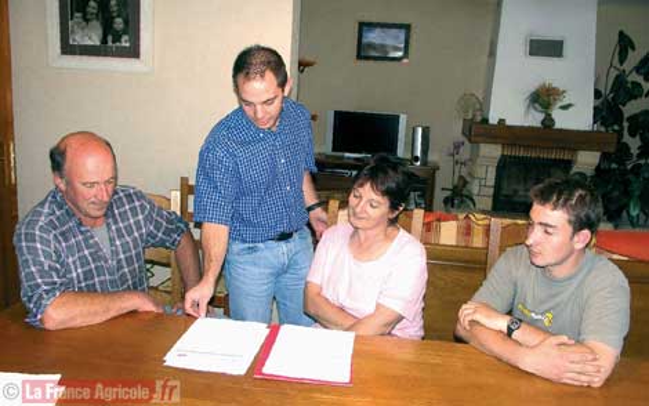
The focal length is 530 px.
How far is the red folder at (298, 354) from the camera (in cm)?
116.2
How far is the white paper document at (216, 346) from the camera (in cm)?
123.4
